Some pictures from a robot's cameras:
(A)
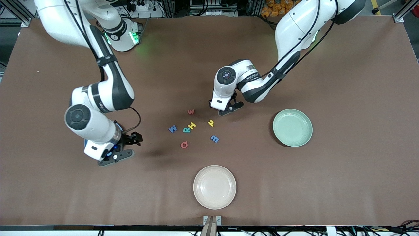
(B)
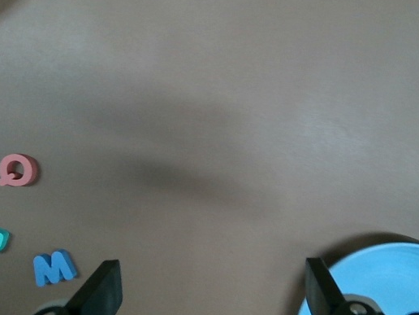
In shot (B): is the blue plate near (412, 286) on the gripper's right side Yes
